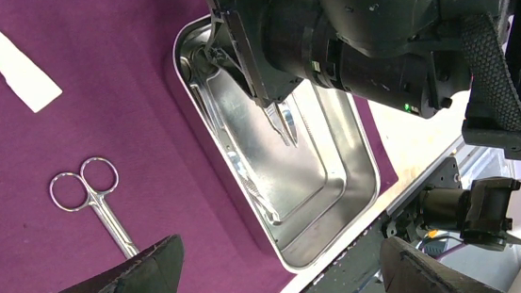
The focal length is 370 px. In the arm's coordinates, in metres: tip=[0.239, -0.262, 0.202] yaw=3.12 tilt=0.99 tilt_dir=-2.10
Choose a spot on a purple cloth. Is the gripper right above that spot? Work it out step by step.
Purple cloth: pixel (100, 31)
Going straight down, the gripper lands at: (147, 213)
Offset right in the image ≈ -0.035 m
Offset up in the image ≈ 0.136 m
Image right, in the arm's axes = (cos(yaw), sin(yaw)) = (cos(3.12), sin(3.12)) = (-1.000, 0.022)
Image up, in the arm's axes = (-sin(yaw), cos(yaw)) = (-0.022, -1.000)
Move = offset right · image right + offset up · image up = -0.035 · (-1.000, 0.022) + 0.136 · (-0.022, -1.000) = (0.032, -0.137) m
New position = tip + move = (0.239, -0.262) + (0.032, -0.137) = (0.271, -0.399) m
Distance to move = √(0.032² + (-0.137)²) = 0.141 m
Lined up (within 0.02 m)? 0.141 ≥ 0.02, so no
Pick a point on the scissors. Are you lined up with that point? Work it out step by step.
Scissors: pixel (96, 198)
Going straight down, the gripper lands at: (147, 213)
Offset right in the image ≈ -0.039 m
Offset up in the image ≈ 0.014 m
Image right, in the arm's axes = (cos(yaw), sin(yaw)) = (cos(3.12), sin(3.12)) = (-1.000, 0.022)
Image up, in the arm's axes = (-sin(yaw), cos(yaw)) = (-0.022, -1.000)
Move = offset right · image right + offset up · image up = -0.039 · (-1.000, 0.022) + 0.014 · (-0.022, -1.000) = (0.039, -0.015) m
New position = tip + move = (0.239, -0.262) + (0.039, -0.015) = (0.278, -0.277) m
Distance to move = √(0.039² + (-0.015)²) = 0.042 m
Lined up (within 0.02 m)? 0.042 ≥ 0.02, so no
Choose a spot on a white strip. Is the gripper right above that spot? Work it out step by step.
White strip: pixel (28, 81)
Going straight down, the gripper lands at: (147, 213)
Offset right in the image ≈ -0.080 m
Offset up in the image ≈ 0.094 m
Image right, in the arm's axes = (cos(yaw), sin(yaw)) = (cos(3.12), sin(3.12)) = (-1.000, 0.022)
Image up, in the arm's axes = (-sin(yaw), cos(yaw)) = (-0.022, -1.000)
Move = offset right · image right + offset up · image up = -0.080 · (-1.000, 0.022) + 0.094 · (-0.022, -1.000) = (0.078, -0.096) m
New position = tip + move = (0.239, -0.262) + (0.078, -0.096) = (0.317, -0.358) m
Distance to move = √(0.078² + (-0.096)²) = 0.124 m
Lined up (within 0.02 m)? 0.124 ≥ 0.02, so no
